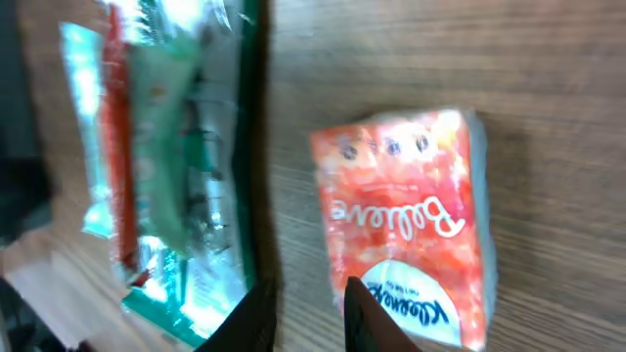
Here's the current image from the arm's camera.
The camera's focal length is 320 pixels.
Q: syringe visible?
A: No.
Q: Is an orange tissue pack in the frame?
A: Yes.
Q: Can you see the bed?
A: No.
